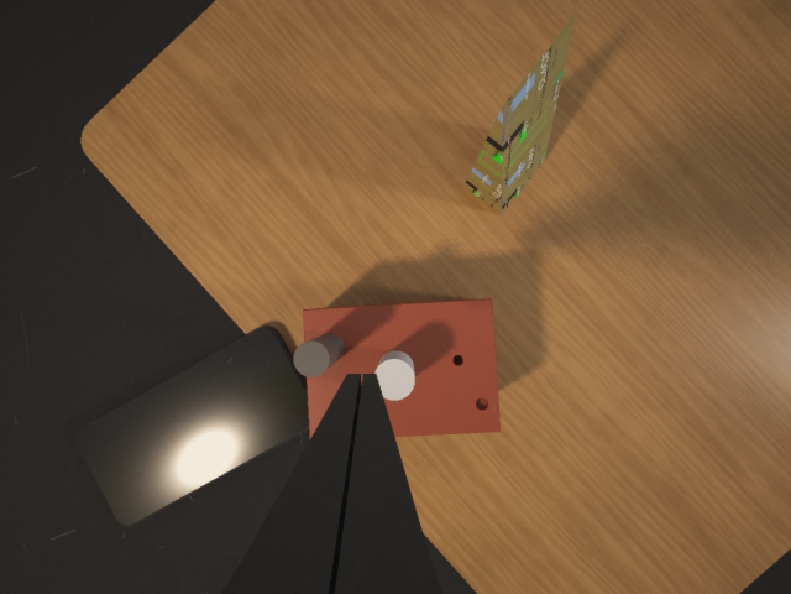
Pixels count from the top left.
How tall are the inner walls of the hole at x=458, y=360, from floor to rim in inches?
about 0.4 in
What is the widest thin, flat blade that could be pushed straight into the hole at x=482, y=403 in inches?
about 0.3 in
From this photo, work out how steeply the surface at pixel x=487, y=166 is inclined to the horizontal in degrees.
about 90°
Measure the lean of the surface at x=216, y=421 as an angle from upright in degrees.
about 90°
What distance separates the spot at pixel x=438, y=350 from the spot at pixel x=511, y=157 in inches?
about 4.3 in
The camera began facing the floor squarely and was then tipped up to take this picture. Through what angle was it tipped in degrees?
about 2°
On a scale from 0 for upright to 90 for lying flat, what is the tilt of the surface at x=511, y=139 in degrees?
about 18°
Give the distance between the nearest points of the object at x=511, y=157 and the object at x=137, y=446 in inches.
about 6.3 in
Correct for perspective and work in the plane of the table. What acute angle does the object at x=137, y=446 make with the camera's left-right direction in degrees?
about 29°
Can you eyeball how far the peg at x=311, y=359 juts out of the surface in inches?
about 1.4 in
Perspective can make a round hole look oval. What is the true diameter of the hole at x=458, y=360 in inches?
about 0.2 in
